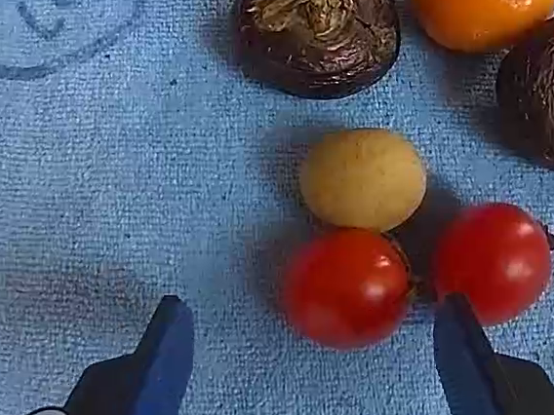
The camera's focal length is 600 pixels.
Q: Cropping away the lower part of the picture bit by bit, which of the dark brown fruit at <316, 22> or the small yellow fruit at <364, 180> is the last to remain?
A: the dark brown fruit
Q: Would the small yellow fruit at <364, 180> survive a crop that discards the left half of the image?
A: yes
